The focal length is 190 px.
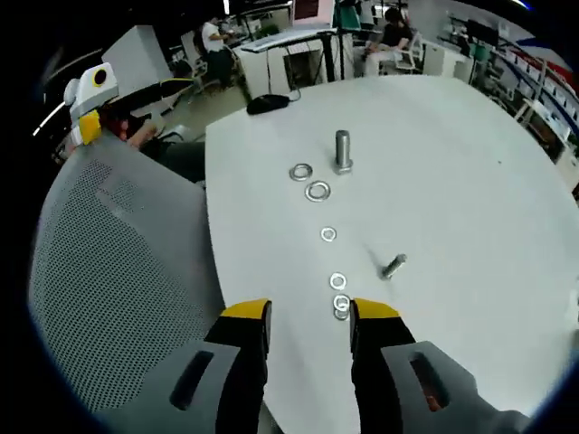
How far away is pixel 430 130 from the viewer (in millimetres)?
315

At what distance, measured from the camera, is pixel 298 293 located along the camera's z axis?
20.1 centimetres

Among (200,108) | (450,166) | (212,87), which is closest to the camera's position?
(450,166)

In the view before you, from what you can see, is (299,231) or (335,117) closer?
(299,231)

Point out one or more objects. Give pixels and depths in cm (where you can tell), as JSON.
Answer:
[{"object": "stud", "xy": [343, 151], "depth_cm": 24.7}, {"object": "thin bolt", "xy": [393, 266], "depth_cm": 15.8}, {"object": "washers", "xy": [308, 192], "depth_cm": 27.0}, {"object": "small rings", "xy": [339, 301]}]

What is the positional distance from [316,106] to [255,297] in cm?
42.2

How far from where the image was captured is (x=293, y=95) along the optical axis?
1.511 ft

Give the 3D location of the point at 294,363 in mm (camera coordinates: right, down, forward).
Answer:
(-9, 157, 159)

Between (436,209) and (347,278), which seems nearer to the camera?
(347,278)

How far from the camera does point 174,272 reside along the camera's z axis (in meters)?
0.196

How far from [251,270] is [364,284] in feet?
0.442

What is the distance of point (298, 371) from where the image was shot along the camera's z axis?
0.153 meters

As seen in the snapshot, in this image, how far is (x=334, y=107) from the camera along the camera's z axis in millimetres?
393

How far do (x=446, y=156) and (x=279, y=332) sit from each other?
39.0cm

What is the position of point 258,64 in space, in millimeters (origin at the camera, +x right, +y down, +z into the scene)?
(-436, -1476, 1393)

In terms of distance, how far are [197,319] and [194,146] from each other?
79.9 cm

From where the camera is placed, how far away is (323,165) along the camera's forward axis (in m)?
0.295

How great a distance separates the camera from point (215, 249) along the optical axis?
0.246 meters
